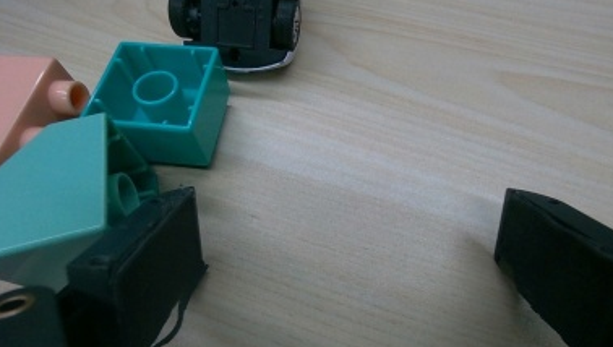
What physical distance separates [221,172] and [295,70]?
5.1cm

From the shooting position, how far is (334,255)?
0.330ft

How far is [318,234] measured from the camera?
4.10 inches

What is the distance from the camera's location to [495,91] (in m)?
0.129

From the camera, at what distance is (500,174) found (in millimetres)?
112

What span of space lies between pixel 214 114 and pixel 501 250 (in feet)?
0.308

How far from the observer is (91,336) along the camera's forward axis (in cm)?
5.8

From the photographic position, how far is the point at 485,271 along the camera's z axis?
0.097 meters

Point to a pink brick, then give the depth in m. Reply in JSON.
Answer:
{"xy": [13, 101], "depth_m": 0.091}

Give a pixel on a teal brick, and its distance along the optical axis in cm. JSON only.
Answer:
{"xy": [44, 203], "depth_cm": 7.6}

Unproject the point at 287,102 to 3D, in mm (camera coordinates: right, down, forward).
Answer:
(-7, -26, 129)

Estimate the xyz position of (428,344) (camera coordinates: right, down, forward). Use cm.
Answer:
(3.1, 4.4, 8.8)

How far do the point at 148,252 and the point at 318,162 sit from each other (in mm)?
64

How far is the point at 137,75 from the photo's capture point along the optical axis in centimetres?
11.6

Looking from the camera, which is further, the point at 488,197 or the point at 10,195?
the point at 488,197

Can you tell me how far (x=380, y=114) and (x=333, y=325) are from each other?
72mm

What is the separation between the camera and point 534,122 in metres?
0.122

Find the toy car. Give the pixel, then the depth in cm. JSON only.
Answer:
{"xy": [237, 23], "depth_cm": 11.9}

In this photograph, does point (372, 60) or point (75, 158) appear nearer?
point (75, 158)

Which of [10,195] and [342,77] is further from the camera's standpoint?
[342,77]
